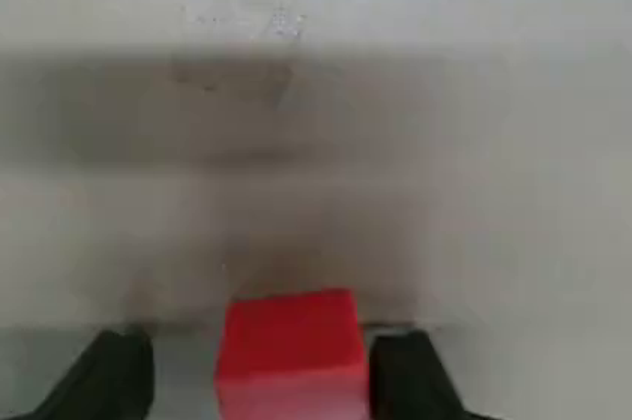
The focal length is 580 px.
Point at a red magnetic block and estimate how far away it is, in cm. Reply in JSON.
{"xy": [291, 365], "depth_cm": 13.1}
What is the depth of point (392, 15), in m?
0.140
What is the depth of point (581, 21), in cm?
14.1
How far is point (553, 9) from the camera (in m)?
0.140
